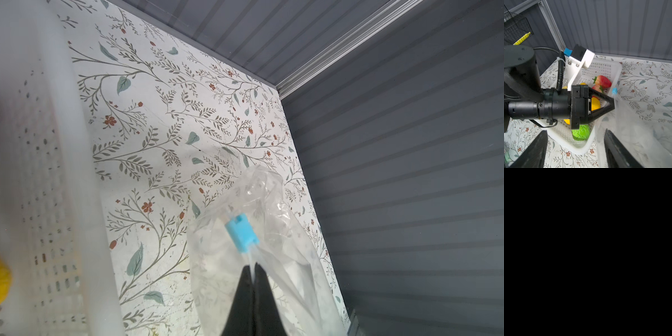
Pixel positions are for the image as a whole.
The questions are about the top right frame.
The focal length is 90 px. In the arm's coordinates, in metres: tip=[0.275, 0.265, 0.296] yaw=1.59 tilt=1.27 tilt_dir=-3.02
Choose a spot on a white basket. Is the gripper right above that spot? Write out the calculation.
White basket: pixel (619, 68)
Going straight down, the gripper lands at: (604, 166)
Gap right in the image ≈ 0.127 m
Gap up in the image ≈ 0.266 m
Image right, in the arm's axes = (cos(yaw), sin(yaw)) = (cos(1.59), sin(1.59)) = (-0.019, 1.000)
Image up, in the arm's axes = (-sin(yaw), cos(yaw)) = (-1.000, -0.019)
Move = gap right * image right + gap up * image up = 0.127 * (-0.019, 1.000) + 0.266 * (-1.000, -0.019) = (-0.268, 0.122) m
Target = tip + move = (0.275, 0.265) + (-0.268, 0.122) = (0.007, 0.387) m
Distance to move = sqrt((-0.268)^2 + 0.122^2) = 0.294 m
Lined up (within 0.02 m)? 0.294 >= 0.02, so no
